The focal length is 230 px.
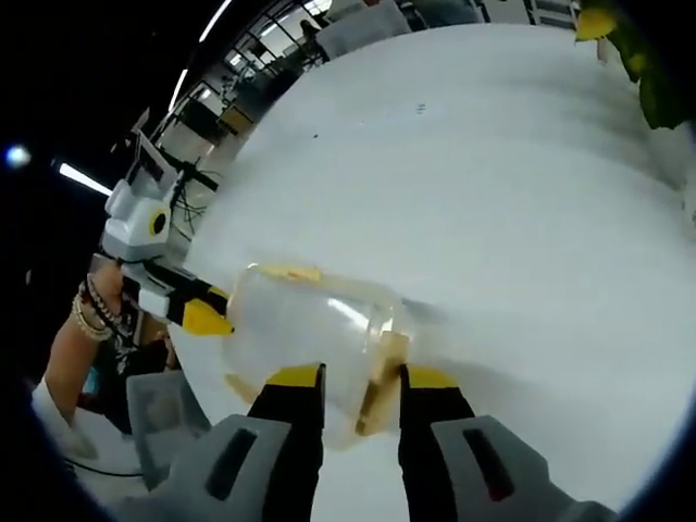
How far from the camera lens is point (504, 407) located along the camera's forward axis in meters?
0.121

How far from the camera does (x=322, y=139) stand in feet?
1.248

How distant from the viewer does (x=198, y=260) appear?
0.525 meters

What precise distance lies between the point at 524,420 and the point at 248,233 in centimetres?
46.9

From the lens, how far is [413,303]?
19.1cm

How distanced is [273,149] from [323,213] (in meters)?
0.348

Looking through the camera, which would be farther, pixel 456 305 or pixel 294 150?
pixel 294 150

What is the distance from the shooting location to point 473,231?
0.603 feet

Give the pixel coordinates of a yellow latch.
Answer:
(384,381)

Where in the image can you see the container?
(310,332)

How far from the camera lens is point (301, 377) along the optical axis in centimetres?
9.0

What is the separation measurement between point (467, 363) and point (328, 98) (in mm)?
608

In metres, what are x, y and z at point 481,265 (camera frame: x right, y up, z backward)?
(0.101, -0.001, -0.171)

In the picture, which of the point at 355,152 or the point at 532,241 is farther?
the point at 355,152

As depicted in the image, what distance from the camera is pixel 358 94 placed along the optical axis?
0.397 metres

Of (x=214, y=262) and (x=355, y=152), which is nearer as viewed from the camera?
(x=355, y=152)

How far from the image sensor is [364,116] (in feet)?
1.116

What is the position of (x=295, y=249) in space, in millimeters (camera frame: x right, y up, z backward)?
(-83, 20, -299)

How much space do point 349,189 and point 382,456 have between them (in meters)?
0.299
